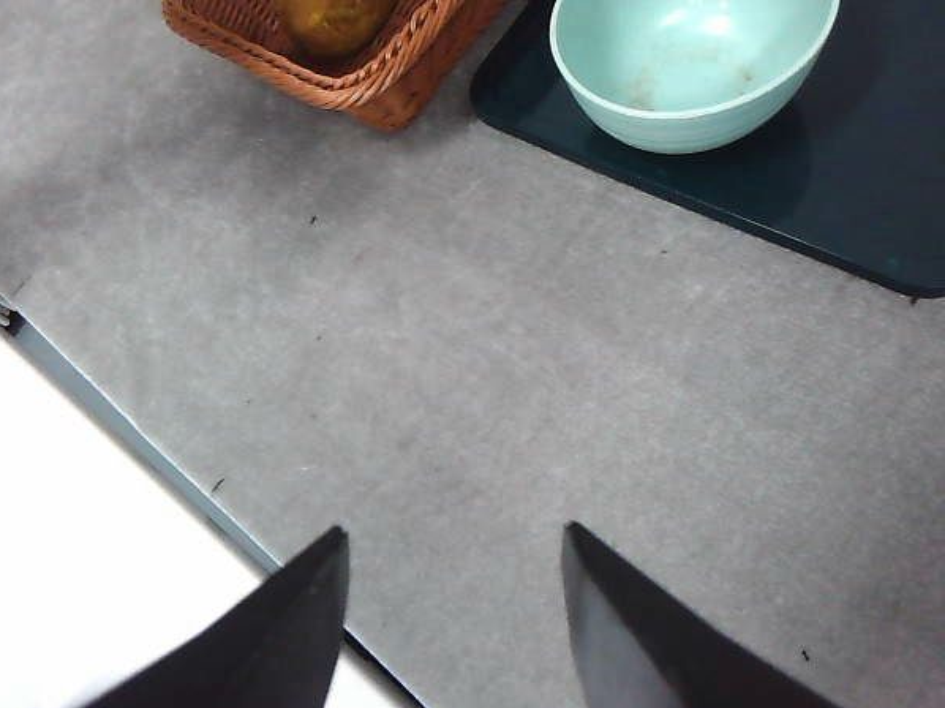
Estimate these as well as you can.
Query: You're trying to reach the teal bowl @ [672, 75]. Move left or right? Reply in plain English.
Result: To line up with the teal bowl @ [672, 75], the gripper must shift right.
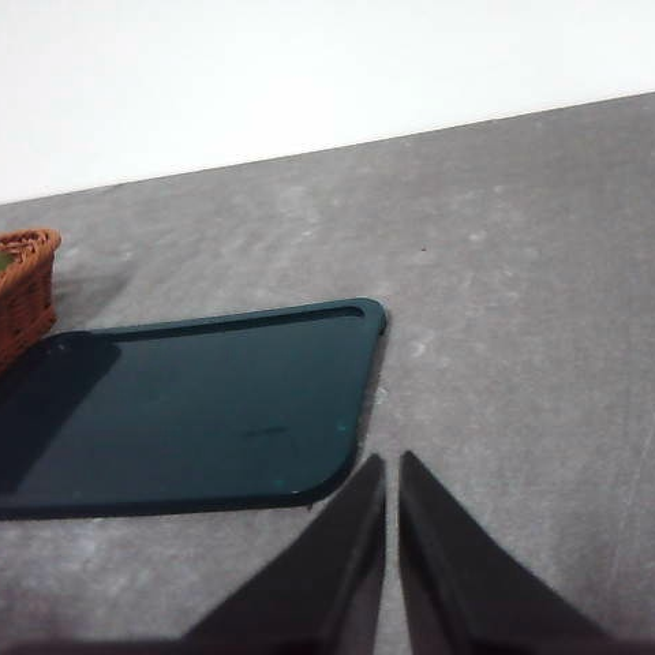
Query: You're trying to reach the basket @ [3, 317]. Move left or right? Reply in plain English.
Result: To line up with the basket @ [3, 317], the gripper must shift left.
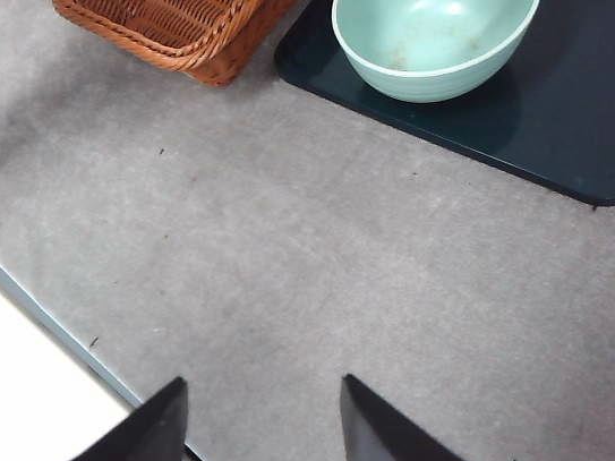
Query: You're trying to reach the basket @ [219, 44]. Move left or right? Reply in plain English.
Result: To line up with the basket @ [219, 44], the gripper must shift left.
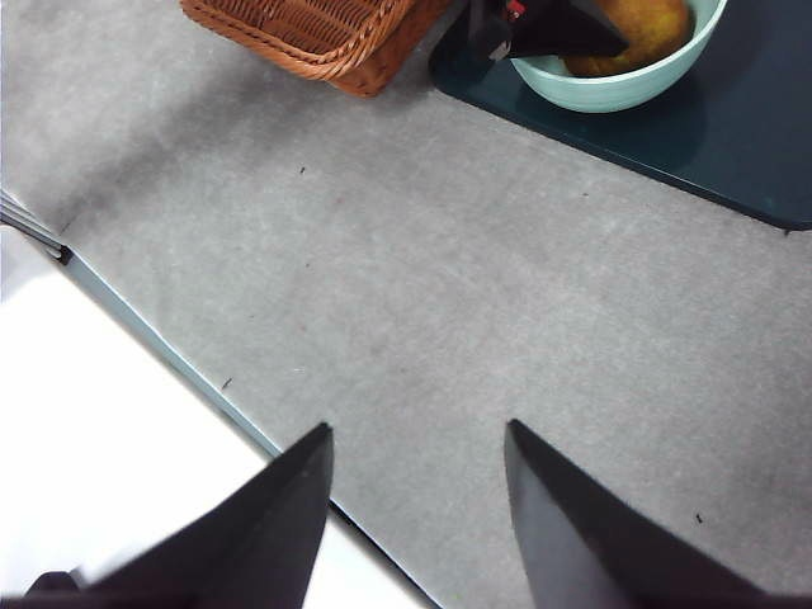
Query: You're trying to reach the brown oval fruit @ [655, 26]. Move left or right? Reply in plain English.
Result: To line up with the brown oval fruit @ [655, 26], the gripper must shift right.
